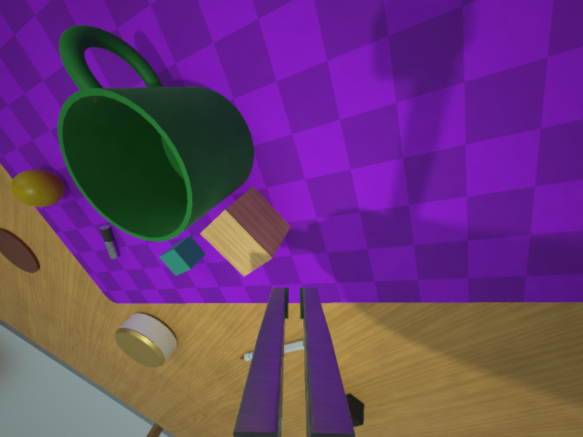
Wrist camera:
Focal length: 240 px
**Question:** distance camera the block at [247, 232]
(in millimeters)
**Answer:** 170 mm

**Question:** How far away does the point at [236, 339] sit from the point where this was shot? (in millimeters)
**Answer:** 328 mm

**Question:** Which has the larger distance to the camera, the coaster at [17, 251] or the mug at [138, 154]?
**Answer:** the coaster

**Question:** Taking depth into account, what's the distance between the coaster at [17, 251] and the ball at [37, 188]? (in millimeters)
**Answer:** 241 mm

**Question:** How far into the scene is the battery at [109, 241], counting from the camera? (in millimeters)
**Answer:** 289 mm

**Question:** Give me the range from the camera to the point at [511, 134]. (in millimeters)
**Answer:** 139 mm

